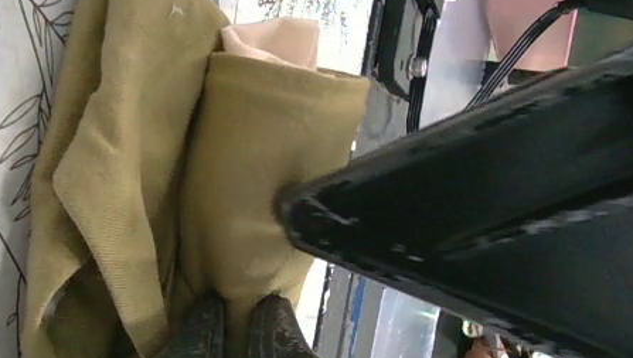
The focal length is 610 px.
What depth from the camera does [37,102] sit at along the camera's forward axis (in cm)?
10.1

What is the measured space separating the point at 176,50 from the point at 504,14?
25.32 inches

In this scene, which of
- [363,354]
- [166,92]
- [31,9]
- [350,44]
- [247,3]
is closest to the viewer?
[31,9]

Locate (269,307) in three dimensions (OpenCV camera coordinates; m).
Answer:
(-0.010, 0.027, 0.126)

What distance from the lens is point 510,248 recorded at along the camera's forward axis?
12.2 centimetres

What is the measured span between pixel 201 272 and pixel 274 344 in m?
0.04

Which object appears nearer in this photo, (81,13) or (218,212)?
(81,13)

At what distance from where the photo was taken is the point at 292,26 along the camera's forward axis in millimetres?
153

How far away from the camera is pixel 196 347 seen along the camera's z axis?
100 millimetres

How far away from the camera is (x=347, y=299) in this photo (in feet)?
1.08

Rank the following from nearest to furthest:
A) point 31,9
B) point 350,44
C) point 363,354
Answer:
point 31,9 → point 350,44 → point 363,354

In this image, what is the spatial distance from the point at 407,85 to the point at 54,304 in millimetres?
262

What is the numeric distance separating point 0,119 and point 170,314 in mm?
60

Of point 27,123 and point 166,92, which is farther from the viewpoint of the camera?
point 166,92

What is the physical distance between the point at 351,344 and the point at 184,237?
0.23 m

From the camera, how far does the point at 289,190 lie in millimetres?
133

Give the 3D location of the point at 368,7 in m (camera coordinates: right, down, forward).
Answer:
(0.022, -0.076, 0.282)

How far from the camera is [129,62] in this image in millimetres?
106

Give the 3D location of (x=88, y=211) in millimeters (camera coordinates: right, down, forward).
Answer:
(-38, 5, 98)

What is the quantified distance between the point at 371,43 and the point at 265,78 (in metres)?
0.17

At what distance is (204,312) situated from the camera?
0.396ft

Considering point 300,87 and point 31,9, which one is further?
point 300,87

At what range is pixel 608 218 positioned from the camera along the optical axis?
0.383 feet
